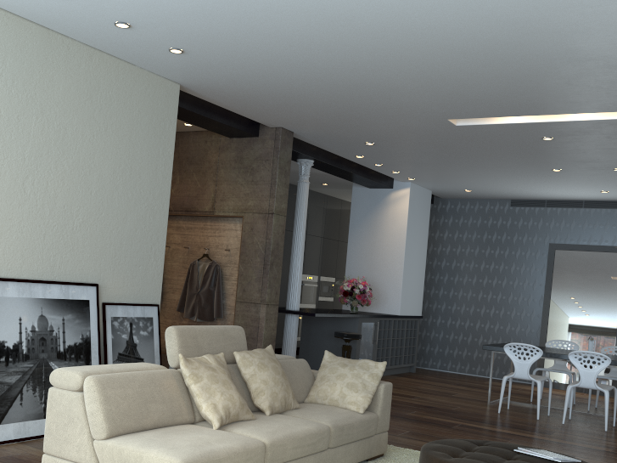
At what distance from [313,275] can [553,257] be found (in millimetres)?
4146

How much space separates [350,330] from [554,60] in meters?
5.78

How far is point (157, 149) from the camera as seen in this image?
662 centimetres

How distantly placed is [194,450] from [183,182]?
5596mm

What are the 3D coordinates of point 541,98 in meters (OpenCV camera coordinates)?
(1.93, -1.11, 6.47)

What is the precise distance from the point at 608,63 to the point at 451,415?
4.27m

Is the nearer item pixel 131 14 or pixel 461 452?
pixel 461 452

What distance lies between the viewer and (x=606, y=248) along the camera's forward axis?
12002 millimetres

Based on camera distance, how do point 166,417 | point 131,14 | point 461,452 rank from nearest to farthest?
point 166,417
point 461,452
point 131,14

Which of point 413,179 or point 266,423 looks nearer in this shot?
point 266,423

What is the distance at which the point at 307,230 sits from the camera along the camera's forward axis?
13617 mm

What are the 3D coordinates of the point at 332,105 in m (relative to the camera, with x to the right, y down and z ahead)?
(0.22, -1.19, 7.26)

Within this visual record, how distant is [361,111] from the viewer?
7413 millimetres

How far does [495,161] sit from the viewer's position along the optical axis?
9.53m

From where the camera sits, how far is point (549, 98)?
648 cm

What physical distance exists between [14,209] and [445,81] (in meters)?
3.48

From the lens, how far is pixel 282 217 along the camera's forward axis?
8493mm

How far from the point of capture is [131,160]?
6.33m

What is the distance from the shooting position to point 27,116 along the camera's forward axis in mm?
5377

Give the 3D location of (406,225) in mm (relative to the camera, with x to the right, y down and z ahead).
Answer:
(1496, -86, 11733)

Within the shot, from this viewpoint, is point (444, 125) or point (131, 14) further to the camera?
point (444, 125)

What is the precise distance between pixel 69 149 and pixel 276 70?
1.79 meters

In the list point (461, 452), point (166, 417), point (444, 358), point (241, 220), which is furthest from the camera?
point (444, 358)
